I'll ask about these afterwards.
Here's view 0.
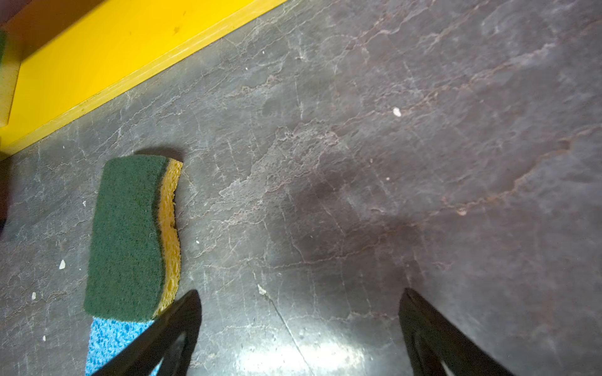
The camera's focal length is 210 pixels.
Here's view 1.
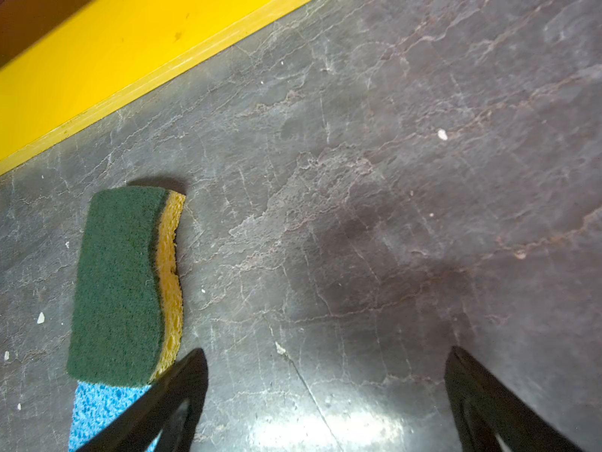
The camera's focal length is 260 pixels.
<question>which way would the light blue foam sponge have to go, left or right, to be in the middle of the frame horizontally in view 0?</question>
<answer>Right.</answer>
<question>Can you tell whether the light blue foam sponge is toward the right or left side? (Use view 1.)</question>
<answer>Left.</answer>
